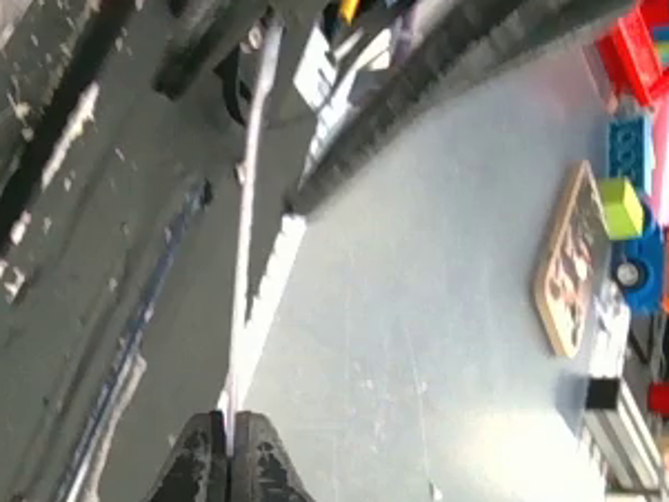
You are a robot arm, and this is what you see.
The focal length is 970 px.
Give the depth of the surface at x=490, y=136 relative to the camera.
62.1 cm
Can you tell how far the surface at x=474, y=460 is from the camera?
57.2 cm
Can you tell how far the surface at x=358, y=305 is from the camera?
46.7 cm
